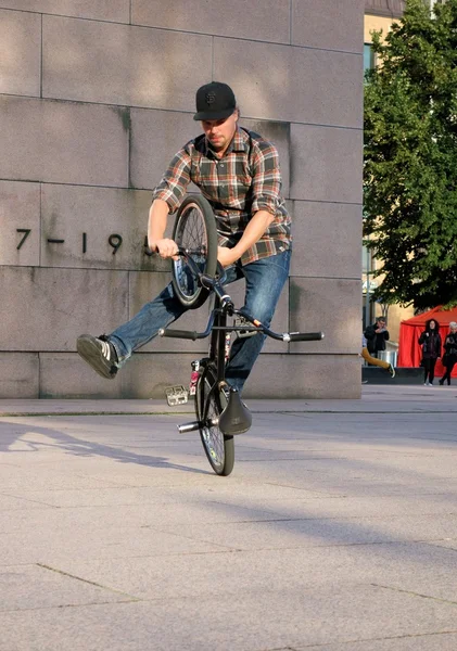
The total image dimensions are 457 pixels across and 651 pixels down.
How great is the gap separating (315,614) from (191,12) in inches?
541

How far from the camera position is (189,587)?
379 cm

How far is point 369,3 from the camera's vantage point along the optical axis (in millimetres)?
63438

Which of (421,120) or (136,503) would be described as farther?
(421,120)

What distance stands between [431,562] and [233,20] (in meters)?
13.1

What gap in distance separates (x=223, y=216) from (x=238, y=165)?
0.31 metres

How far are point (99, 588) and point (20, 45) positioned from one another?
489 inches

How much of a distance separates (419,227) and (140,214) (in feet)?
79.6

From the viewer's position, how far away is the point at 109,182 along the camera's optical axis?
15.7 metres

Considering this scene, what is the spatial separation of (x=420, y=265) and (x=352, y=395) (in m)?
23.2

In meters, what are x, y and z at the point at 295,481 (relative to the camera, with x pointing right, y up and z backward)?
(0.37, -0.85, -6.78)

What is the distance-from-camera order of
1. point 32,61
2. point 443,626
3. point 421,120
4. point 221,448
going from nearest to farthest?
point 443,626, point 221,448, point 32,61, point 421,120

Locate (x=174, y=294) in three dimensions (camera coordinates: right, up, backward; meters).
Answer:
(-0.29, 0.17, -6.74)

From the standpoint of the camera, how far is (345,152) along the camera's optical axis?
17.1m

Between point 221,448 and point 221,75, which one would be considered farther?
point 221,75

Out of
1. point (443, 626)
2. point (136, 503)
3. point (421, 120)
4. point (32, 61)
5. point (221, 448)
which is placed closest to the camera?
point (443, 626)

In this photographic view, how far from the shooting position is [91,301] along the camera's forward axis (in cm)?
1562

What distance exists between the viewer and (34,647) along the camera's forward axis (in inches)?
120

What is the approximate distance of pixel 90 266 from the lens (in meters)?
15.6

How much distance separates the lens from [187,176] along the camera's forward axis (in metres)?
6.97

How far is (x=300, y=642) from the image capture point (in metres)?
3.10

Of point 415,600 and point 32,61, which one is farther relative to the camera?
point 32,61

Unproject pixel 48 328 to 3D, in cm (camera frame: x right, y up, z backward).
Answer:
(-222, -3, -1535)
